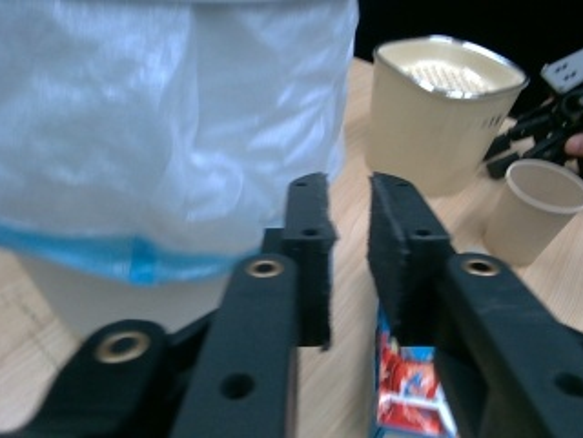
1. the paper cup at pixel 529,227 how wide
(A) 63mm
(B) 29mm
(A)
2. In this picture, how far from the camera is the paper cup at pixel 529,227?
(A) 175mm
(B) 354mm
(B)
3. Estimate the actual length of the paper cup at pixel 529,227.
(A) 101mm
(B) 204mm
(A)
